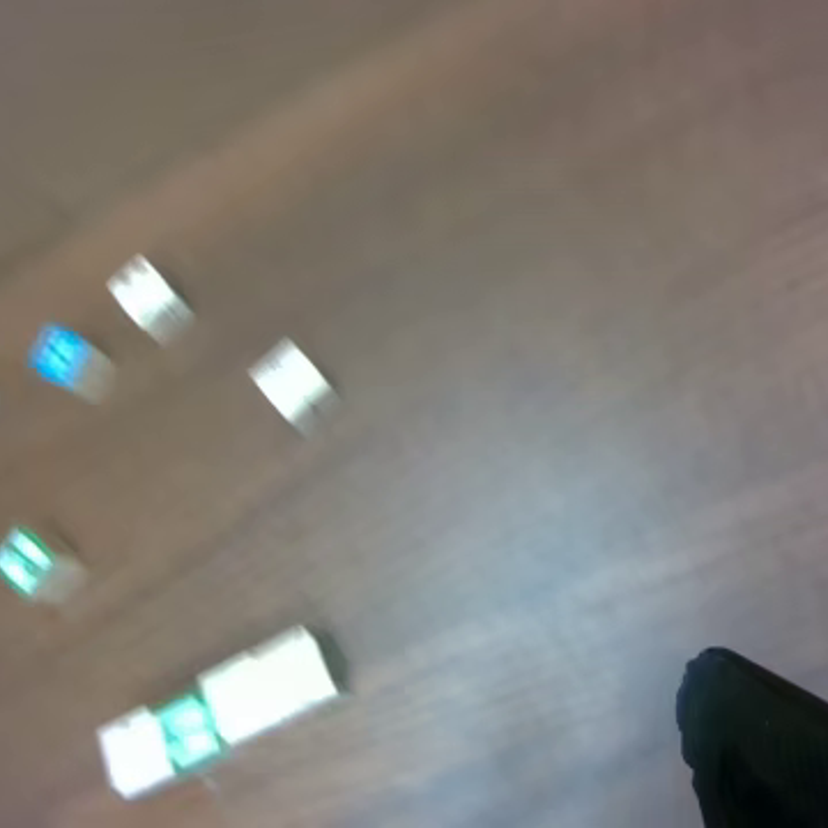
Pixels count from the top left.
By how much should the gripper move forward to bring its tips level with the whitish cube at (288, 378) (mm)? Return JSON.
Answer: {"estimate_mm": 302}
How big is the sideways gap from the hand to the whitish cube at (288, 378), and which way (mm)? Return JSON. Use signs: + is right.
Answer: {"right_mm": -21}
